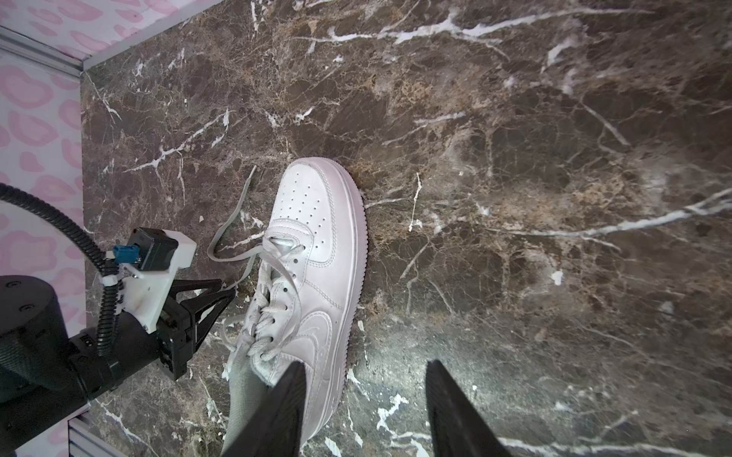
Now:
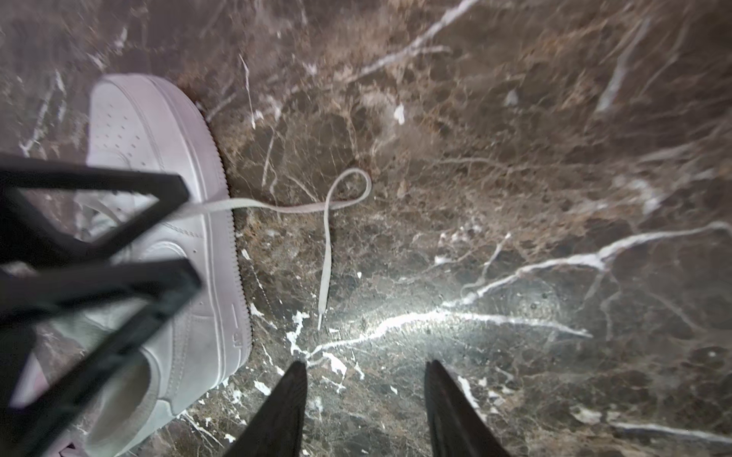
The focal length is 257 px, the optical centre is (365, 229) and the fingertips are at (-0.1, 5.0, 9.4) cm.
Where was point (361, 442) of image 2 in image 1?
out of view
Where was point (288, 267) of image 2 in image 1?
[402, 353]
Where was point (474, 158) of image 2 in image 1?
[619, 338]
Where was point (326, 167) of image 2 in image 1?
[471, 289]
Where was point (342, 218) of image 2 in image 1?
[473, 334]
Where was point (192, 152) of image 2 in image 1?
[355, 235]
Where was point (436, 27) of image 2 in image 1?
[612, 228]
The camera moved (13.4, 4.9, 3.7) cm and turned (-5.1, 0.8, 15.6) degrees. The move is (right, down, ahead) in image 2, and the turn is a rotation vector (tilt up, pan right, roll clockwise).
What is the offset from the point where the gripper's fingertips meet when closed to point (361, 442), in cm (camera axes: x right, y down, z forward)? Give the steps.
In image 1: out of view, so can't triangulate
Depth by eye: about 25.0 cm
Right of the camera: about -0.4 cm
Down from the camera: about 19.5 cm
From the fingertips = (right, down, depth) - fingertips = (-0.4, 19.5, 25.0) - (-0.1, 5.0, 9.4) = (-0.3, 14.5, 15.6) cm
Between the fingers? no
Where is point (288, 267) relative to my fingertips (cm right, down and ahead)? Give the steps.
In image 1: (402, 353)
Lens distortion: small
With the camera's turn undone = (402, 353) rotated by (5.1, -0.8, -15.6) degrees = (425, 313)
Shift in x = 425 - 288 = 137 px
Pixels from centre = 425 - 365 = 60 px
Depth = (focal length * move right - pixels from centre * move ahead) / shift = (257 * 13.4 - 60 * 3.7) / 137 = (3443.8 - 222) / 137 = 3221.8 / 137 = 23.5 cm
Right of the camera: about -7.0 cm
Down from the camera: about 3.3 cm
From the fingertips = (right, down, depth) - fingertips = (-7.0, 3.3, 23.5) - (-0.1, 5.0, 9.4) = (-6.9, -1.7, 14.1) cm
Between the fingers? no
